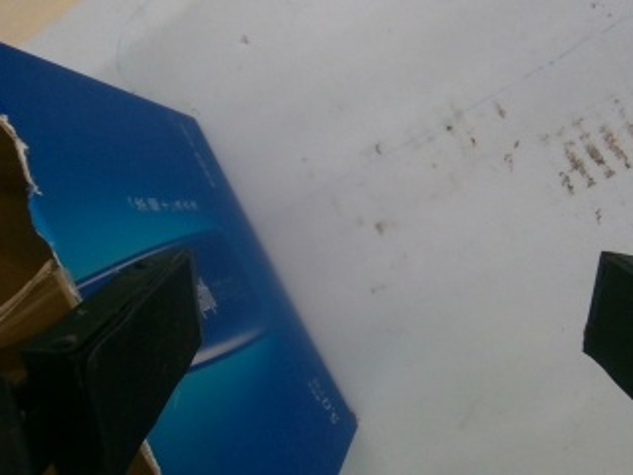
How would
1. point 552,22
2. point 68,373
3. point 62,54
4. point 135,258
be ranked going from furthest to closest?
point 62,54 → point 552,22 → point 135,258 → point 68,373

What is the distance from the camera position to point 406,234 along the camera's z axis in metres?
0.28

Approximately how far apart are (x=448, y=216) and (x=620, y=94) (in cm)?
12.1

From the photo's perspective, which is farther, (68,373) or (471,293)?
(471,293)

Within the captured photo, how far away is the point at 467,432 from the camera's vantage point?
0.914 ft

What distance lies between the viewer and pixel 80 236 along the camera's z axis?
162 mm

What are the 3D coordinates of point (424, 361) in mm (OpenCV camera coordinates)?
(72, 83, 282)

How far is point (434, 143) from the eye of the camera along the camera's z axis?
0.27m

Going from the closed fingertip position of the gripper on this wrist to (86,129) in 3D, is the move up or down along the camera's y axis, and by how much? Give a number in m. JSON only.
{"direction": "up", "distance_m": 0.055}

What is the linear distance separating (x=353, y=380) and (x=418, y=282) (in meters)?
0.08

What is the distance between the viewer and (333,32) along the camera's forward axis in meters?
0.28

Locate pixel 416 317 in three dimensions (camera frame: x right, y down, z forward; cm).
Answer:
(6.7, 5.3, 28.1)

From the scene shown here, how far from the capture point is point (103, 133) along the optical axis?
20.5cm

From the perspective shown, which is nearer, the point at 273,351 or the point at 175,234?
the point at 175,234

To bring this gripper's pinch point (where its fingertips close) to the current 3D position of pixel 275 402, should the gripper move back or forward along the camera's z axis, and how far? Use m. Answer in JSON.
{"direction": "forward", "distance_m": 0.111}

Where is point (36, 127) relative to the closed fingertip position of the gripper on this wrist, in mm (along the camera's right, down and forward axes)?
(-123, -49, 56)

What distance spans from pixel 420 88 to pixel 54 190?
20.7 cm

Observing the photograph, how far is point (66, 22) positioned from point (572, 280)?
1.303 feet

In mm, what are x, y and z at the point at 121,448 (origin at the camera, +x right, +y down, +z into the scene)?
(-31, 33, 70)

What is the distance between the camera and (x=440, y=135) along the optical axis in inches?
10.48

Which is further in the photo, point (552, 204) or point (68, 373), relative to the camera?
point (552, 204)

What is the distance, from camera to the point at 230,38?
298 millimetres

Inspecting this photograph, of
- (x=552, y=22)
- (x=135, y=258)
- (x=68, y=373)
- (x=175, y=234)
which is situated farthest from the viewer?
(x=552, y=22)

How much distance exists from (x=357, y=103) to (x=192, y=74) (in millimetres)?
120

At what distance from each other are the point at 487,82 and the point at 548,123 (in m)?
0.04

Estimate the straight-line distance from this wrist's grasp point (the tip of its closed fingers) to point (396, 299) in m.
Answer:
0.18

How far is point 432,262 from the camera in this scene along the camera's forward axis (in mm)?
275
